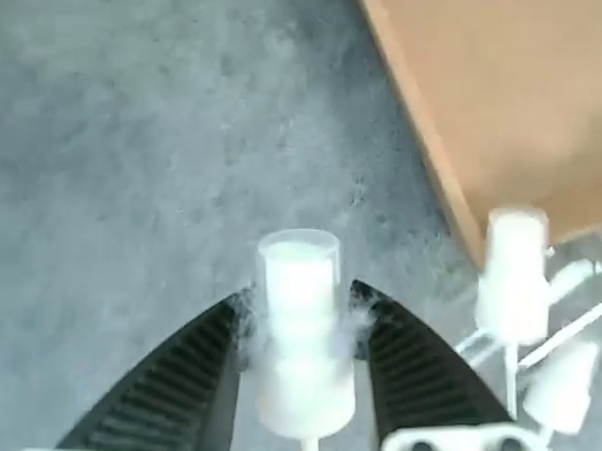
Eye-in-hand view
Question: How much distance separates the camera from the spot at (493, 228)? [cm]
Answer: 16.8 centimetres

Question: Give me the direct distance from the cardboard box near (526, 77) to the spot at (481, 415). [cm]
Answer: 15.1 centimetres

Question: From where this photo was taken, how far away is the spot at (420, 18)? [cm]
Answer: 19.5 centimetres

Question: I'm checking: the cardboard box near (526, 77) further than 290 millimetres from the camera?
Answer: no

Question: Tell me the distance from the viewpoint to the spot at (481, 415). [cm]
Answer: 8.6 centimetres

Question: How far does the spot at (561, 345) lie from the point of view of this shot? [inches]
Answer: 8.9 inches

